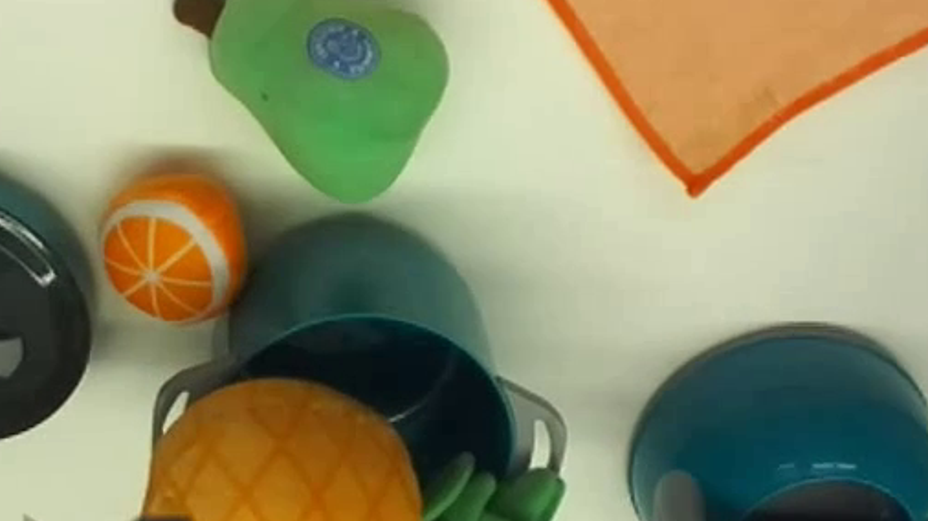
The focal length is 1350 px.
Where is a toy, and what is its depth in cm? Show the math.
Position in the image: (325, 57)
Edge pixels: (256, 115), (383, 4)
Apparent size = √((383 − 256)² + (115 − 4)²) = 169 px
True size ≈ 5.4 cm
Distance = focal length × true size / apparent size = 1350 × 5.4 / 169 = 43.1 cm
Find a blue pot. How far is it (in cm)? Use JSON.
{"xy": [782, 443], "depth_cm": 51.7}
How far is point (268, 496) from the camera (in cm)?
41.3
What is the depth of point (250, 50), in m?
0.443
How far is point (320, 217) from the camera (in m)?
0.519
